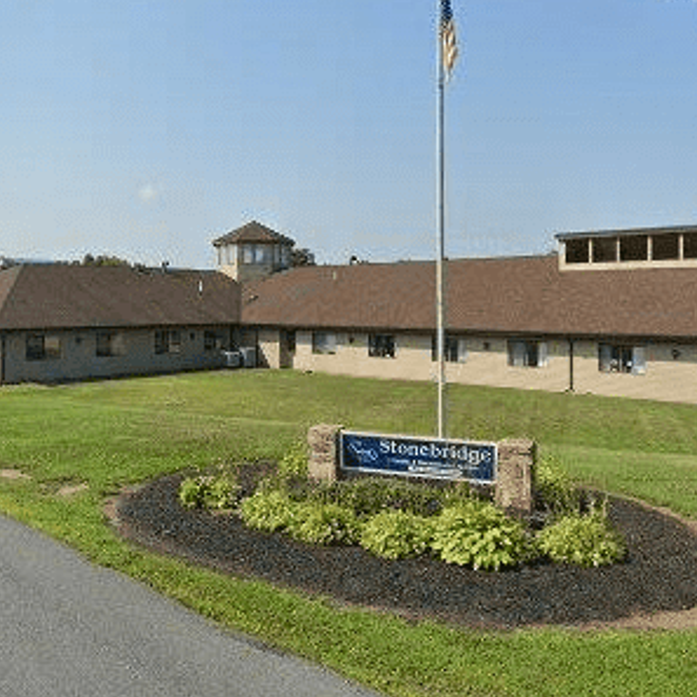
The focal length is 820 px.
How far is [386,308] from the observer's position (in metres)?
40.8

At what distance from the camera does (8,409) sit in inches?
966

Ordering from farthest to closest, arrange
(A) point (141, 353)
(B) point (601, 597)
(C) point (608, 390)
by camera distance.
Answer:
(A) point (141, 353)
(C) point (608, 390)
(B) point (601, 597)

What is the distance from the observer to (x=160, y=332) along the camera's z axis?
41919 mm

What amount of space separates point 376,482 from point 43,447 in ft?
26.7

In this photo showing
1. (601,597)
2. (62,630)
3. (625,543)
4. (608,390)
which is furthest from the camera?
(608,390)

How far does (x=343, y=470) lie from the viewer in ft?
45.8

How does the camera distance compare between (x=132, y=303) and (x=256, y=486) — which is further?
(x=132, y=303)

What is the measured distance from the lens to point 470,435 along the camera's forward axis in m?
24.4

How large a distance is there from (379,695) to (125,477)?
9.20 m

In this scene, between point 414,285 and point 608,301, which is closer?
point 608,301

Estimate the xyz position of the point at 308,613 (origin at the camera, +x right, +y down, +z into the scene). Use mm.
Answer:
(-489, 2900, 9223)

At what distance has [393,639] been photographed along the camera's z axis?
863 centimetres

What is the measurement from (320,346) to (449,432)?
751 inches

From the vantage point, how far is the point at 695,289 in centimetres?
3478

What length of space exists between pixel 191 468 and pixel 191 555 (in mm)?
5324

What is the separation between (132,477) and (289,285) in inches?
1326

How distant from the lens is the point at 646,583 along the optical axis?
10.7 metres

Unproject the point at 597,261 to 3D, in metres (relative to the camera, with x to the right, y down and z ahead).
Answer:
(11.03, -4.00, 39.06)

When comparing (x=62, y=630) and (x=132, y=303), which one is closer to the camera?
(x=62, y=630)

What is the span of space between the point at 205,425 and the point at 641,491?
11302 millimetres

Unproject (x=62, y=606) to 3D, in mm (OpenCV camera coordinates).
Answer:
(-3240, 2900, 9066)

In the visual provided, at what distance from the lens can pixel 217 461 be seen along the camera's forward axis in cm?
1717
